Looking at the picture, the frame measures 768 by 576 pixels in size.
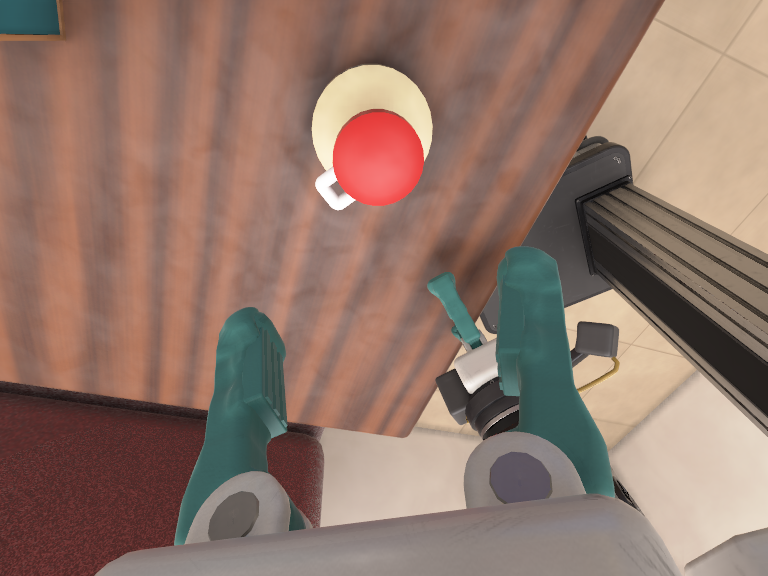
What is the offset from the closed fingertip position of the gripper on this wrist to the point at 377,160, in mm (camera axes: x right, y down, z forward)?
(-3, -76, 82)

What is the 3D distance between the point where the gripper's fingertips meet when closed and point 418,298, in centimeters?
26.5

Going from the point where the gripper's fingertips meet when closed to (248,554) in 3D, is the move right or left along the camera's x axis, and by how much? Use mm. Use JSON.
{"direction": "left", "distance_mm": 17}

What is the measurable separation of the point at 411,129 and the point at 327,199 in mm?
63

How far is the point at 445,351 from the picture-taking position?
16.96 inches

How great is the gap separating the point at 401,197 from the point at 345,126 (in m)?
0.05

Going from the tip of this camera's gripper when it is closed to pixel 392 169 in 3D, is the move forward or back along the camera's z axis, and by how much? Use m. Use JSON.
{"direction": "forward", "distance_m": 0.085}

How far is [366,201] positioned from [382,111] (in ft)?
0.16

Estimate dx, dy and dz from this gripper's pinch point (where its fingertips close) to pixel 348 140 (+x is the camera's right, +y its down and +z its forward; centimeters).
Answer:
(-1.9, -8.5, 7.7)

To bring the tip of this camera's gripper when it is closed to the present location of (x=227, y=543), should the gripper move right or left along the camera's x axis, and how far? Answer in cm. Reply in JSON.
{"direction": "left", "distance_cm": 2.1}

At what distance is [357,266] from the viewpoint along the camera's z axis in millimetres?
359

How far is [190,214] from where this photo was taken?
0.32 metres

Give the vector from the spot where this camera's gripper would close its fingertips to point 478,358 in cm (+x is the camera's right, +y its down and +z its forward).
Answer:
(7.4, 5.0, 16.7)

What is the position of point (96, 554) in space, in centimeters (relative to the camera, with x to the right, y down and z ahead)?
(-60.7, 56.2, 78.4)

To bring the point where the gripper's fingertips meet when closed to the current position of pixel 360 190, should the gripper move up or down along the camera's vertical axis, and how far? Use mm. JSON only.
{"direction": "up", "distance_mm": 61}

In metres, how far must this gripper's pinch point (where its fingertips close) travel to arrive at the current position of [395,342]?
0.30

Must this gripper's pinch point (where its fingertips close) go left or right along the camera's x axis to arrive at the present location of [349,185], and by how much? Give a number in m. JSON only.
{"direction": "left", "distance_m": 0.020}

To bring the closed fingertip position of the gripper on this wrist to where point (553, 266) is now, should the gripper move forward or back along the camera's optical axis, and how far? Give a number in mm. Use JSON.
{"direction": "back", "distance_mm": 22}

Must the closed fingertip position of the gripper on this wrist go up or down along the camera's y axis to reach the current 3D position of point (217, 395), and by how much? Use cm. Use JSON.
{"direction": "down", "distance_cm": 2.3}

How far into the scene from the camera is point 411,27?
257mm
